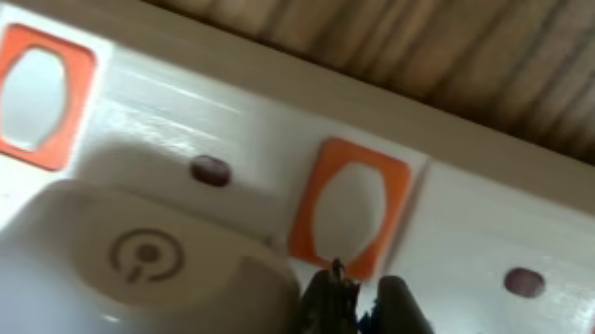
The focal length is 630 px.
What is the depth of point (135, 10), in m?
0.11
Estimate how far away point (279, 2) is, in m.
0.11
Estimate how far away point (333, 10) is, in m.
0.11
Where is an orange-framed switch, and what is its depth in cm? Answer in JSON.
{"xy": [354, 167], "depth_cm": 10.2}
